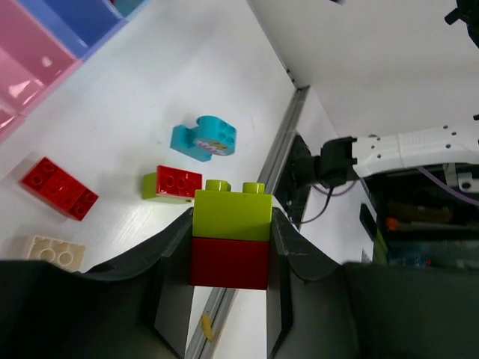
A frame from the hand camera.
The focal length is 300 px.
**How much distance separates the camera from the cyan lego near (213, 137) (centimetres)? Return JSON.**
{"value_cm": 37.3}

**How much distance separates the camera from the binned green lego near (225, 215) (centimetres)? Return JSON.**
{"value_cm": 12.0}

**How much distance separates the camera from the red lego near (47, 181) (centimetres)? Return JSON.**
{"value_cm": 27.2}

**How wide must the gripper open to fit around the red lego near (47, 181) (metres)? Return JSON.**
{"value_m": 0.032}

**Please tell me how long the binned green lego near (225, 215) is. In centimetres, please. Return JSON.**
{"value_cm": 3.1}

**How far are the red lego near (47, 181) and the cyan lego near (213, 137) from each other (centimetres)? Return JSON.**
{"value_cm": 18.6}

